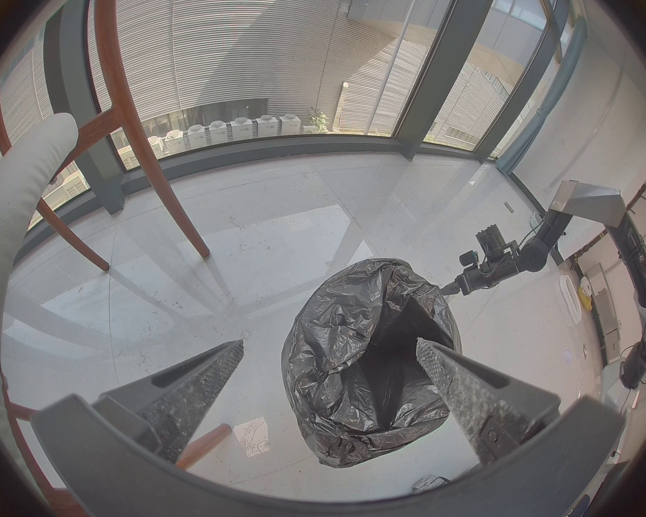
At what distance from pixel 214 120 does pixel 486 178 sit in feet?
6.34

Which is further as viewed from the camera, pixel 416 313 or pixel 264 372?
pixel 264 372

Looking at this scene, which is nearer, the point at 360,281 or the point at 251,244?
the point at 360,281

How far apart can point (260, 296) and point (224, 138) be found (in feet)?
2.11

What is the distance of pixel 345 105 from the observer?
0.68 metres

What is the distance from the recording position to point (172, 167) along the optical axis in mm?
504

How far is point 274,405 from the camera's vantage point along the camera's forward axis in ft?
1.03

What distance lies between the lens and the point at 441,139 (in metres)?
1.08

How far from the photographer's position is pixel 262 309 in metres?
0.42

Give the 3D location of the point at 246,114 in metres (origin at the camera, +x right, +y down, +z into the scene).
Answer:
(-0.301, -0.562, 0.569)

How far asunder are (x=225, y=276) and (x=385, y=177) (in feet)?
2.52

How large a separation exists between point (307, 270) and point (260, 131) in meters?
0.61

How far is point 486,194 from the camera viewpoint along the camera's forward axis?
1001 millimetres

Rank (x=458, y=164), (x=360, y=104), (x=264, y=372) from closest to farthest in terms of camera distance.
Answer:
(x=264, y=372) < (x=360, y=104) < (x=458, y=164)

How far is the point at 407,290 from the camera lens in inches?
8.92

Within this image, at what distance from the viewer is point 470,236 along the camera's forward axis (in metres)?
0.72

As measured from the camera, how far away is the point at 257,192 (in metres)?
0.60

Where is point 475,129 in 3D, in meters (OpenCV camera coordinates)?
(1.304, -1.099, 1.076)

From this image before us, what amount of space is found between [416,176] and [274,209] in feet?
2.49

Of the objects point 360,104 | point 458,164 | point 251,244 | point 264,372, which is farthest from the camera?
point 458,164

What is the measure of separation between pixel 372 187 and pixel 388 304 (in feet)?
2.03

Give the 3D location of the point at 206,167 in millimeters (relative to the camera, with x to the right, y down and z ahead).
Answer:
(-446, -344, 583)
